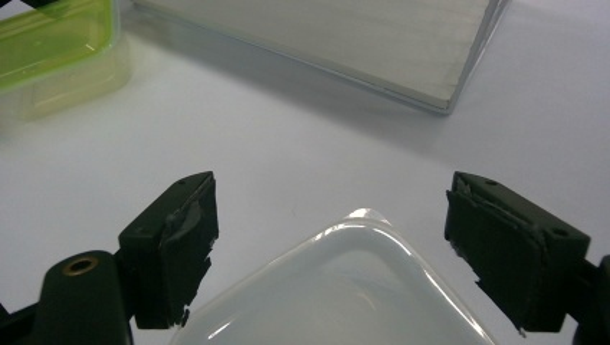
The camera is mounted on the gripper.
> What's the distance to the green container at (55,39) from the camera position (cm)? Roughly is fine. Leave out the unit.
31
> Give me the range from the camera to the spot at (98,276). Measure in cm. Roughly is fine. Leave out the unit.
6
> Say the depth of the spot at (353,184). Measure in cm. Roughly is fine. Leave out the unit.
23
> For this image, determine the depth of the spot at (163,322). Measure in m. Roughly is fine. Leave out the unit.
0.07
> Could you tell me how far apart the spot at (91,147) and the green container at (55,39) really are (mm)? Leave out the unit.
127
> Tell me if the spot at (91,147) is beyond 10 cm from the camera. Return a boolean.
True
